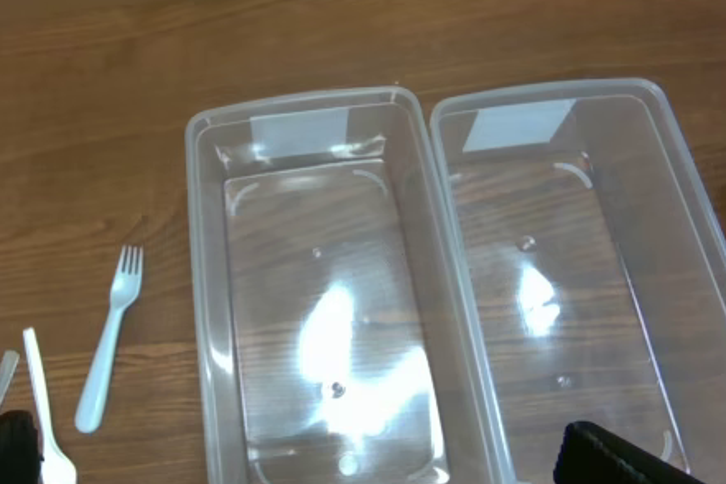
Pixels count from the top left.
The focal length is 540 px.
How far apart are the fingertips and the container at x=470, y=292?
(1) 0.298 metres
(2) 0.159 metres
(1) 0.298 metres
How much more forward travel do the fingers need to be level with the white plastic fork at x=125, y=287?
(1) 0.074 metres
(2) 0.159 metres
(3) 0.731 metres
(4) 0.341 metres
(4) 0.341 metres
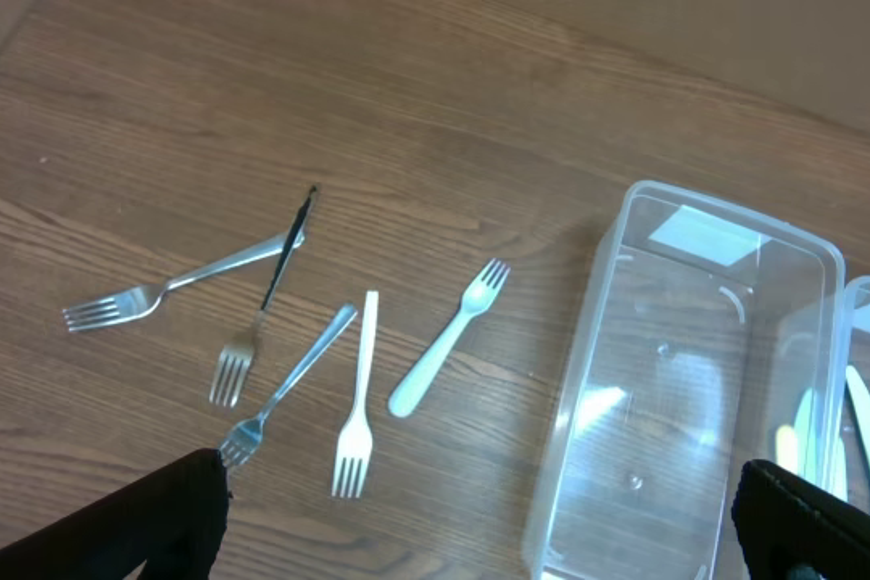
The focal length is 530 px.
How far apart are the fingertips and the white fork at x=355, y=445?
(1) 0.201 metres
(2) 0.352 metres
(3) 0.114 metres
(4) 0.065 metres
(2) 0.352 metres
How much more forward travel do the fingers need to be level with the container at x=704, y=361?
(1) 0.548 metres
(2) 0.332 metres
(2) 0.332 metres
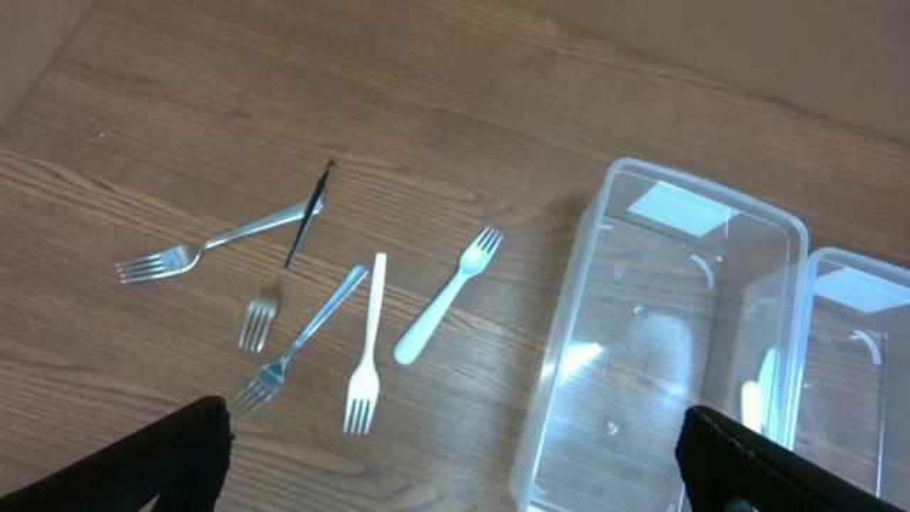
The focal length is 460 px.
How far apart are the fingertips and the white plastic fork at x=364, y=379?
(1) 0.653 metres
(2) 0.349 metres
(3) 0.187 metres
(4) 1.222 metres
(2) 0.349 metres
How much more forward travel do the fingers need to be level with the container at x=677, y=320?
(1) 0.605 metres
(2) 0.174 metres
(3) 0.324 metres
(3) 0.324 metres
